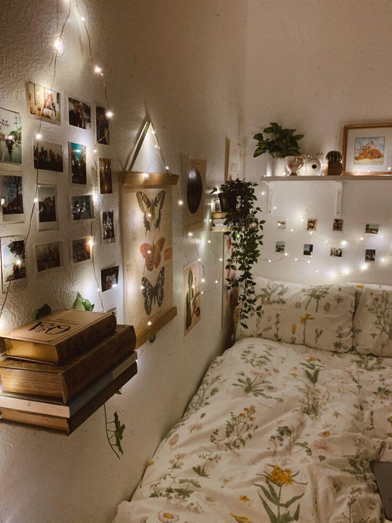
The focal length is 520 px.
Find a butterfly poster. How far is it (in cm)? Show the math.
Location: (147, 255)
Opposite edges: (145, 330), (147, 187)
Size in the image = √((147 - 145)² + (330 - 187)²) = 143 px
Physical size ≈ 44.8 cm
Depth = focal length · physical size / size in the image = 520 · 44.8 / 143 = 162.9 cm
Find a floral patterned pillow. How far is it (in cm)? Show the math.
Location: (303, 315)
Opposite edges: (236, 312), (351, 318)
Size in the image = √((351 - 236)² + (318 - 312)²) = 115 px
Physical size ≈ 56.6 cm
Depth = focal length · physical size / size in the image = 520 · 56.6 / 115 = 255.9 cm
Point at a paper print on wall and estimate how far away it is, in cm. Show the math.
Location: (194, 195)
Opposite edges: (193, 231), (196, 160)
Size in the image = √((196 - 193)² + (231 - 160)²) = 71 px
Physical size ≈ 28.0 cm
Depth = focal length · physical size / size in the image = 520 · 28.0 / 71 = 205.1 cm
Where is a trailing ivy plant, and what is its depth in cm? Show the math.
Location: (243, 244)
Opposite edges: (240, 180), (246, 327)
Size in the image = √((246 - 240)² + (327 - 180)²) = 147 px
Physical size ≈ 67.2 cm
Depth = focal length · physical size / size in the image = 520 · 67.2 / 147 = 237.7 cm
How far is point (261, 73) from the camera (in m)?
2.724
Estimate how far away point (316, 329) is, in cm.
251.1
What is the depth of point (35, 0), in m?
1.154
